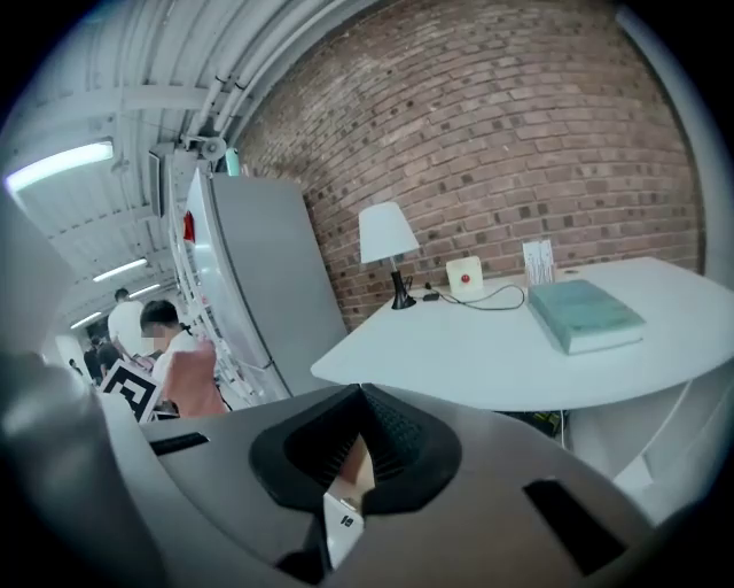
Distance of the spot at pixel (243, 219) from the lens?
Roughly 587 millimetres.
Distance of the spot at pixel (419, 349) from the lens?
Roughly 348 millimetres.
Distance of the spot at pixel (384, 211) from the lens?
Roughly 505 millimetres.
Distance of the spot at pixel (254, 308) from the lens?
Roughly 599 millimetres.
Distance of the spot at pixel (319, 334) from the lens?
Roughly 852 millimetres.
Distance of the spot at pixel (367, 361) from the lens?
Roughly 366 millimetres.
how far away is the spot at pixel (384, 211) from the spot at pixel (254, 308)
Roughly 584 millimetres.
